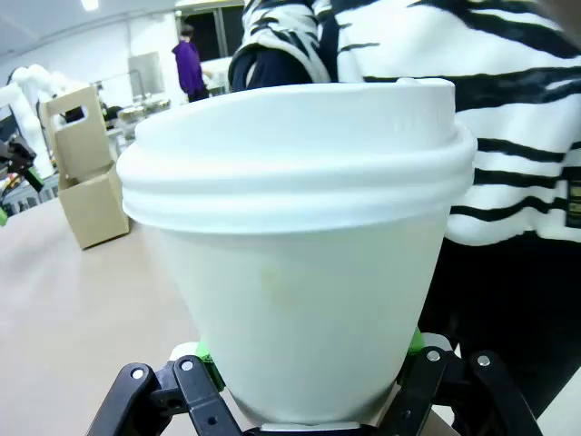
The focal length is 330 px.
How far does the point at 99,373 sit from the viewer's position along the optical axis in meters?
0.22

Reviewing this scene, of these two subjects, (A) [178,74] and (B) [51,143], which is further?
(A) [178,74]

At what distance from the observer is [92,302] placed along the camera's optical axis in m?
0.30

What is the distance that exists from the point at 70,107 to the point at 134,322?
0.35 metres

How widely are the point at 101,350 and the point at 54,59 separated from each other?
21.010 ft

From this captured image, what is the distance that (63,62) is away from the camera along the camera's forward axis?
170.32 inches

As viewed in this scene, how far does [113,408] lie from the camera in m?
0.07

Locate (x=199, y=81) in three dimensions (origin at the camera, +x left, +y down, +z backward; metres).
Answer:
(1.152, -1.816, -3.787)

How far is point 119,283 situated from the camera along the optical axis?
13.01 inches

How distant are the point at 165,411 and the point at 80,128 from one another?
484 mm

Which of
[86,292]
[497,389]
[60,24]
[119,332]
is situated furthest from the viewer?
[60,24]

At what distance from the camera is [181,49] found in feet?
11.93

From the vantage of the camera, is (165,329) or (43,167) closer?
(165,329)

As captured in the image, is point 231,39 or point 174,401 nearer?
point 174,401

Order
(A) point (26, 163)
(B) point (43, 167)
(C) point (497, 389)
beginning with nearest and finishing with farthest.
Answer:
(C) point (497, 389), (A) point (26, 163), (B) point (43, 167)

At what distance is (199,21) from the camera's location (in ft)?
16.72

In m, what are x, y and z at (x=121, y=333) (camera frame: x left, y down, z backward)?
(0.152, 0.097, -0.259)

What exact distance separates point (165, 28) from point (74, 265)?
6.24m

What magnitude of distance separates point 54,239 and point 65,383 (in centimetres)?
35.6

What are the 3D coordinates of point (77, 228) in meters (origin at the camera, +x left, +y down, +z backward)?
(0.304, 0.004, -0.404)

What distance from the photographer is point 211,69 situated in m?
4.29

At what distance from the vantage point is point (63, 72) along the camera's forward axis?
172.95 inches

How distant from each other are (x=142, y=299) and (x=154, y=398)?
0.24 m
